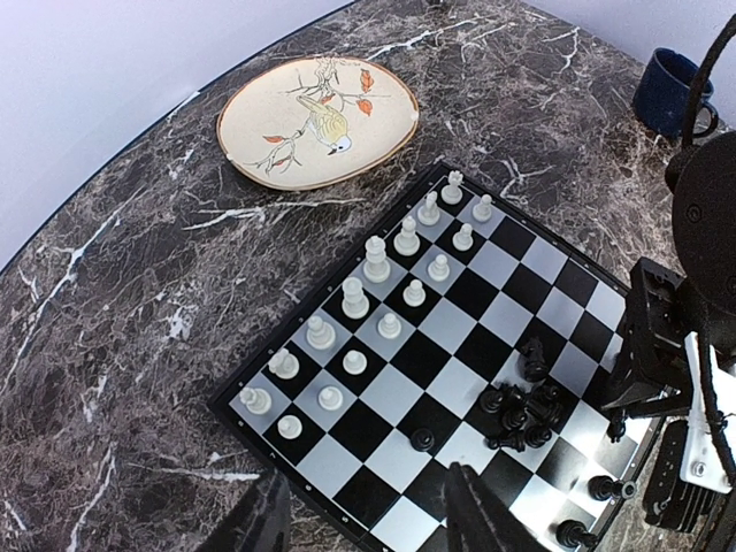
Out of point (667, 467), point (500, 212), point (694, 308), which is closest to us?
point (667, 467)

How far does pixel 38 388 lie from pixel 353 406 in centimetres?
30.3

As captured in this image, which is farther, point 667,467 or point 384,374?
point 384,374

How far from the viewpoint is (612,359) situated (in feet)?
0.827

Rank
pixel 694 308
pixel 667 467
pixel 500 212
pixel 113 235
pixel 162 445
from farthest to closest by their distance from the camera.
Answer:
1. pixel 113 235
2. pixel 500 212
3. pixel 162 445
4. pixel 694 308
5. pixel 667 467

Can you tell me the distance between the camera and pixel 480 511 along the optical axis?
69 millimetres

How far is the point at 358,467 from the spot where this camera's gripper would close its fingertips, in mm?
158

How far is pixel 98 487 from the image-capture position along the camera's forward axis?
0.243 meters

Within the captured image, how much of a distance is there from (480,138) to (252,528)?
1.283 feet

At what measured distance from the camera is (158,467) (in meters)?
0.252

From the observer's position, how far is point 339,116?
0.381 metres

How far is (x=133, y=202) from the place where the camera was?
1.194ft

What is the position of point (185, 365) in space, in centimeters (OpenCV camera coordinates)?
(-13.6, 6.9, 28.7)

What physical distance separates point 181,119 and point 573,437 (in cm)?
50.6

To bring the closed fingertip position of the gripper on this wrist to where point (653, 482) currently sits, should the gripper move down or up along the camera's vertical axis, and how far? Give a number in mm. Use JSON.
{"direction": "down", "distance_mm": 42}

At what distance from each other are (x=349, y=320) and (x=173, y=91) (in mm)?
389

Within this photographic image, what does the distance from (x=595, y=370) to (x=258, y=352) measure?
24.7cm

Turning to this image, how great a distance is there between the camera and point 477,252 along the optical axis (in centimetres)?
29.8

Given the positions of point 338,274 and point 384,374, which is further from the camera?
point 338,274

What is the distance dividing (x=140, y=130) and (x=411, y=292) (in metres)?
0.408

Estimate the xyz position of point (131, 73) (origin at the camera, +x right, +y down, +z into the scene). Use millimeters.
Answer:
(-268, -242, 371)

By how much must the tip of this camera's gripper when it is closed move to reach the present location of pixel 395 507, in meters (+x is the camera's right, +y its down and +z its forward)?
(0.021, 0.092, 0.130)

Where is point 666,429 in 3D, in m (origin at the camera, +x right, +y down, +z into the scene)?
(0.150, 0.074, 0.141)

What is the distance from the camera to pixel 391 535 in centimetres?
21.4

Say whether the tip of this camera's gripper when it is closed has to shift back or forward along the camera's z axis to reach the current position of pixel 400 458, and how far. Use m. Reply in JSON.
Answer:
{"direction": "forward", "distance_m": 0.144}

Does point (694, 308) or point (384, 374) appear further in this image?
point (384, 374)

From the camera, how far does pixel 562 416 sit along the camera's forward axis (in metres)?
0.238
